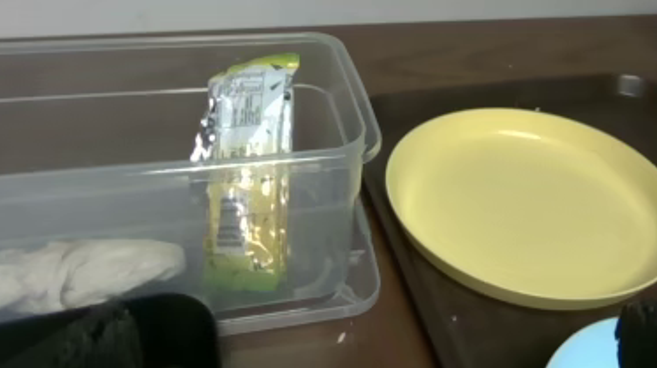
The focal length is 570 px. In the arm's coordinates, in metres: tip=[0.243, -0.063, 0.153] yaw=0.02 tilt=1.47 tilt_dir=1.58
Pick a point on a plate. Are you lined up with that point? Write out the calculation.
Plate: pixel (541, 213)
Where the gripper would land if lowered vertically: below the image
Gap right in the image ≈ 0.118 m
Gap up in the image ≈ 0.218 m
Image right, in the arm's axes = (cos(yaw), sin(yaw)) = (cos(0.02), sin(0.02)) = (1.000, 0.020)
Image up, in the arm's axes = (-sin(yaw), cos(yaw)) = (-0.020, 1.000)
Move = gap right × image right + gap up × image up = 0.118 × (1.000, 0.020) + 0.218 × (-0.020, 1.000) = (0.114, 0.220) m
Target = tip + move = (0.243, -0.063) + (0.114, 0.220) = (0.357, 0.157) m
Distance to move = √(0.114² + 0.220²) = 0.248 m
Lined up (within 0.02 m)? 0.248 ≥ 0.02, so no
